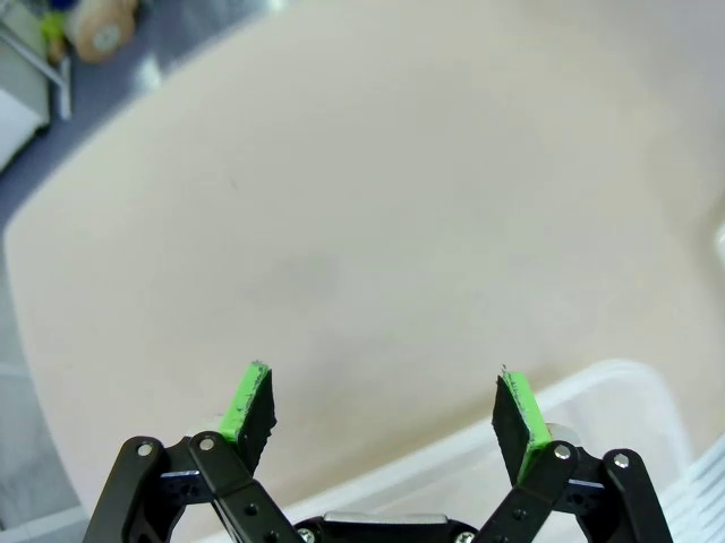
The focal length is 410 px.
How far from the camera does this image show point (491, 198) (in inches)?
12.19

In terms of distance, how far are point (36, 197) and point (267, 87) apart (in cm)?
32.7

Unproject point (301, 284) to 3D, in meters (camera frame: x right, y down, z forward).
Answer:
(-0.048, 0.005, 0.320)

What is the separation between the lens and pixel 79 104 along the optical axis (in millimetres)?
1524

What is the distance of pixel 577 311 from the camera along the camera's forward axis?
0.941ft

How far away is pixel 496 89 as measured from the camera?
324 millimetres

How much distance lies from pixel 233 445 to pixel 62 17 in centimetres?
254.2

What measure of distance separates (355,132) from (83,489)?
44.8 cm

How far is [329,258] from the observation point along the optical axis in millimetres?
320

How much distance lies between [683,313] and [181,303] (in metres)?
0.43

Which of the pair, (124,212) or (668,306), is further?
(124,212)

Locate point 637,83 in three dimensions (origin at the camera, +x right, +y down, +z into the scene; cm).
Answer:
(27.0, -19.2, 30.7)

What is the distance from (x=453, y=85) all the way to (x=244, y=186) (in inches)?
8.05

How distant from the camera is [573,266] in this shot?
0.29 m

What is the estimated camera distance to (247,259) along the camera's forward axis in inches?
12.98

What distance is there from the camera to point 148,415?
320 mm

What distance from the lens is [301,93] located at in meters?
0.35

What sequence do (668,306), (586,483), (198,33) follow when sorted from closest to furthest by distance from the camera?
1. (586,483)
2. (668,306)
3. (198,33)

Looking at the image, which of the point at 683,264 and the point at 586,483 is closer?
the point at 586,483

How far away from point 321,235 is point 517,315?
6.46 inches

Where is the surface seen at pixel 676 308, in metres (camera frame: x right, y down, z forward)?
(0.264, 0.026, 0.273)

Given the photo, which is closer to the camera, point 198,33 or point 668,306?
point 668,306

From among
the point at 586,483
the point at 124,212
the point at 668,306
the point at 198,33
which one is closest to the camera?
the point at 586,483
